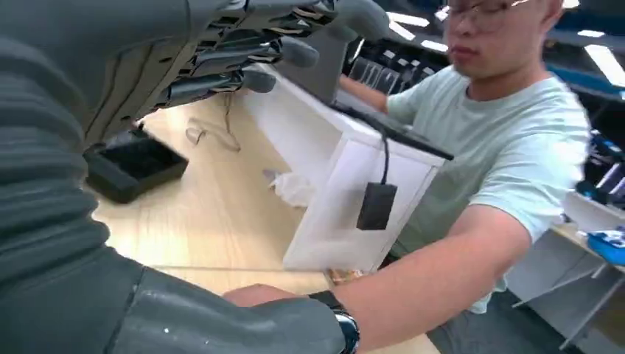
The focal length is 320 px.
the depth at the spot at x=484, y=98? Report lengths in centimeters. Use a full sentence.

The distance between the lens and the spot at x=484, y=98 is 61.4 cm.

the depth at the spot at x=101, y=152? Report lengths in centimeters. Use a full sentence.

The distance between the lens and the spot at x=101, y=152 is 51.1 cm.

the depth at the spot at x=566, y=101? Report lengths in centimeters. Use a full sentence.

The distance between the lens and the spot at x=566, y=101 is 53.8 cm.

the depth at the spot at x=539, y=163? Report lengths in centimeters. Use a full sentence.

The distance between the lens and the spot at x=539, y=163 is 46.2 cm.

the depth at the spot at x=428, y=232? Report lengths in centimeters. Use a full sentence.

The distance between the lens and the spot at x=428, y=232 is 74.7 cm.

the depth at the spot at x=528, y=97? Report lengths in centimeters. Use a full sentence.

The distance between the lens and the spot at x=528, y=97 is 56.0 cm.

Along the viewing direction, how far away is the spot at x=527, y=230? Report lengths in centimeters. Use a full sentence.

Along the camera's viewing axis, the spot at x=527, y=230 is 40.3 cm out.

